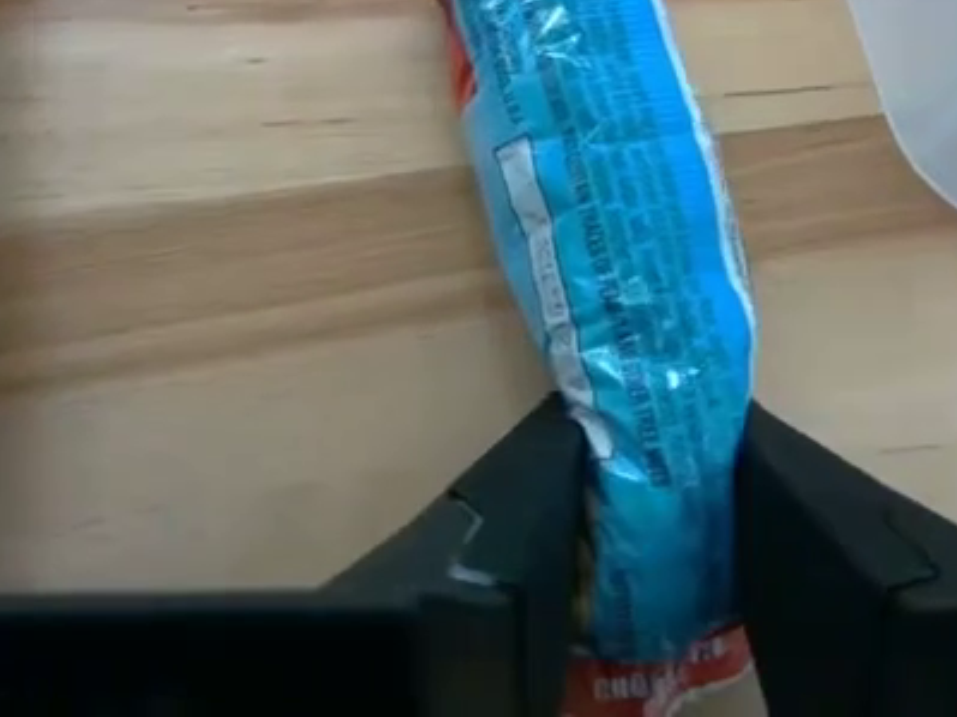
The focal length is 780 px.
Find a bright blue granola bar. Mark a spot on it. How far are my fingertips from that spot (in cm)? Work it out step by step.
Where the fingertips would meet: pixel (649, 428), depth ≈ 11.0 cm
Bright blue granola bar: pixel (608, 214), depth ≈ 8.8 cm
Forward = object depth − fingertip depth = 8.8 − 11.0 = -2.2 cm
Right of the fingertips ≈ -0.7 cm
Down from the fingertips ≈ -2.8 cm
Straight-line distance = √(forward² + right² + down²) = √((-2.2)² + (-0.7)² + (-2.8)²) = 3.6 cm
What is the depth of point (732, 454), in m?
0.090
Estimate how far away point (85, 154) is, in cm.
10.9
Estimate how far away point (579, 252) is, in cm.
8.7
